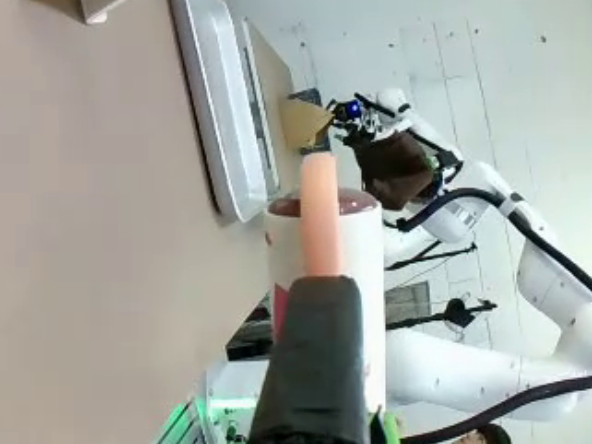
3D dist the point at (541, 81) to the point at (209, 387)	3.466 m
the point at (367, 2)/the point at (209, 387) closer to camera	the point at (209, 387)
the point at (367, 2) → the point at (56, 54) length	3.877 m
distance from camera to the point at (347, 433)	0.104 m
the point at (56, 54)-to-point at (533, 268) depth gap	0.711 m
the point at (548, 72) camera distance	3.879 m
the point at (541, 81) depth from viewpoint	3.897 m
